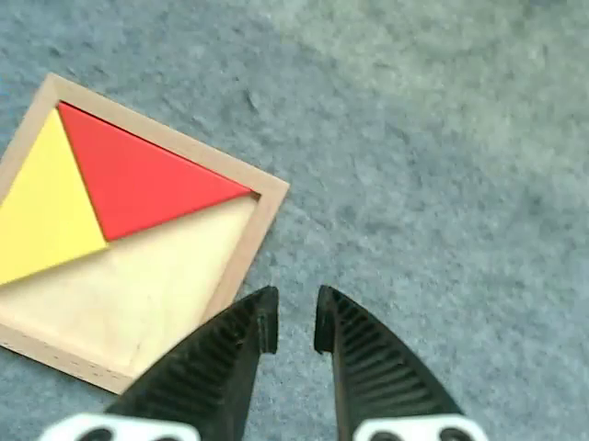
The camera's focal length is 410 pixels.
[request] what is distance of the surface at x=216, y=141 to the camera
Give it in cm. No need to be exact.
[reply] 20
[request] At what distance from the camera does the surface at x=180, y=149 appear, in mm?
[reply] 190
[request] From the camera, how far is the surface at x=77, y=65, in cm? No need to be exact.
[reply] 19
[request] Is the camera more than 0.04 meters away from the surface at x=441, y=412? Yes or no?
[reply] yes
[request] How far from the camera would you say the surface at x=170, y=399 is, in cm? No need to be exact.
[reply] 8
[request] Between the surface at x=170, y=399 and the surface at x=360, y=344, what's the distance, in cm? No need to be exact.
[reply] 5
